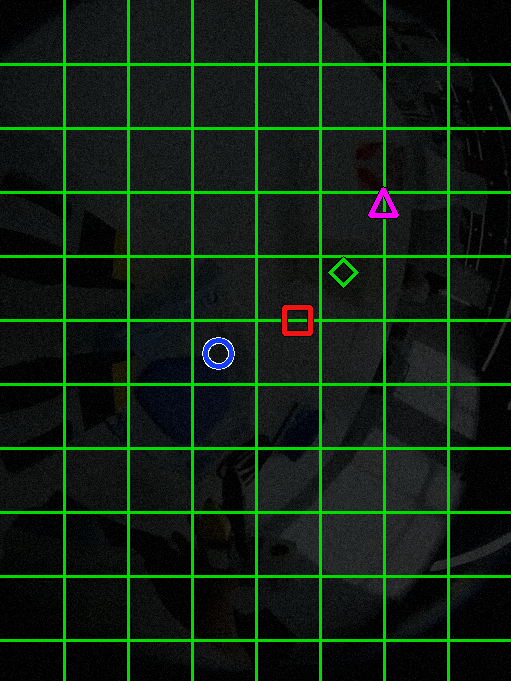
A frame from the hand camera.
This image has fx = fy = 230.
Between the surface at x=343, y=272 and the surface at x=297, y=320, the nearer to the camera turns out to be the surface at x=343, y=272.
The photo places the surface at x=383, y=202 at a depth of 33 centimetres.
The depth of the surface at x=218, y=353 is 18 centimetres.
